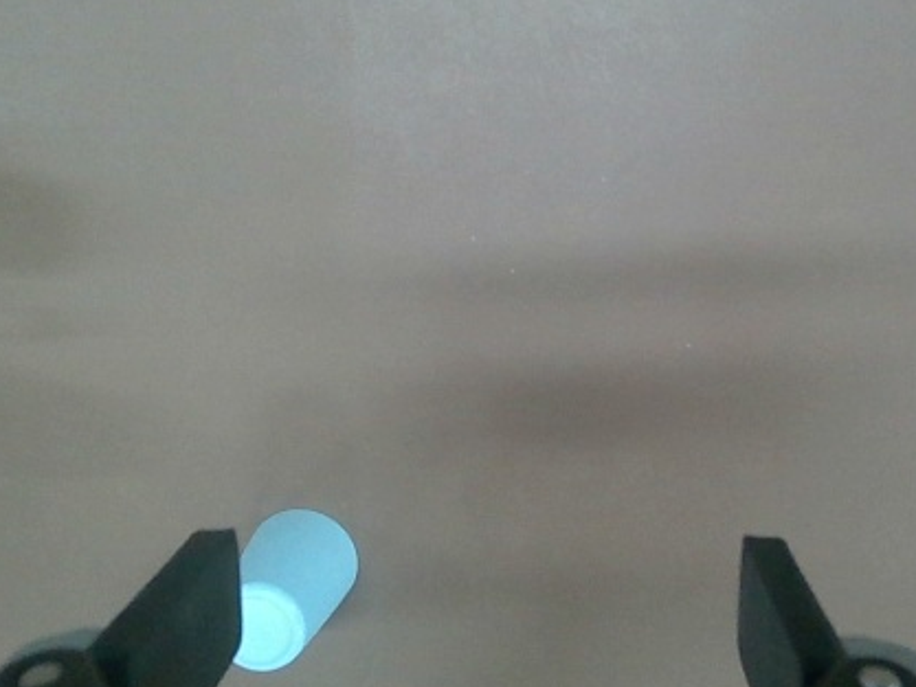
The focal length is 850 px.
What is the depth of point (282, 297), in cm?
55.4
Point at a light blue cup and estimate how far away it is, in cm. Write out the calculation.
Position in the image: (297, 558)
Edges: (294, 659), (301, 510)
Apparent size = √((301 - 294)² + (659 - 510)²) = 149 px
Real size ≈ 9.8 cm
Depth = focal length × real size / apparent size = 850 × 9.8 / 149 = 55.9 cm
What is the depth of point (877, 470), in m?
0.561
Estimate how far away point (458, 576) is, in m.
0.580
